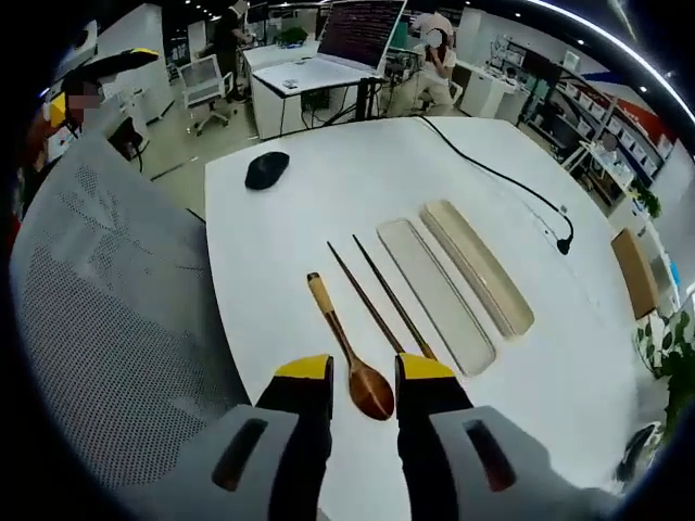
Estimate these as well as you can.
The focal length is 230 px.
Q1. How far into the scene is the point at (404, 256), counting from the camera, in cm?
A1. The point at (404, 256) sits about 31.9 centimetres away.

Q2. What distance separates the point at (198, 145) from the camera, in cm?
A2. Approximately 230.6 centimetres.

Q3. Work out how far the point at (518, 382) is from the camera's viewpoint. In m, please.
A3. 0.222 metres, roughly.

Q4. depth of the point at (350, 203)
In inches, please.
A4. It's roughly 14.5 inches from the lens.

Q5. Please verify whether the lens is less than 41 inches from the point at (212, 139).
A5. Nope.

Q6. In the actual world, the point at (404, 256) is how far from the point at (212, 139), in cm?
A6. roughly 333.9 centimetres

